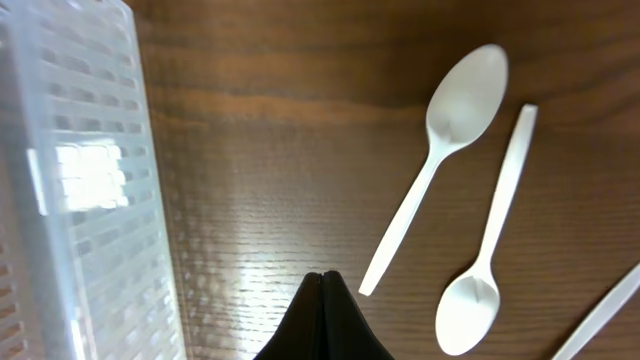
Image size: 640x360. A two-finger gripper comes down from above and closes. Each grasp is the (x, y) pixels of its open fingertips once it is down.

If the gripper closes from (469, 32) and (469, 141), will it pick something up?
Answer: No

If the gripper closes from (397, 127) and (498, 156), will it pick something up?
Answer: No

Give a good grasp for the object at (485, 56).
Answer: [[420, 78], [511, 114]]

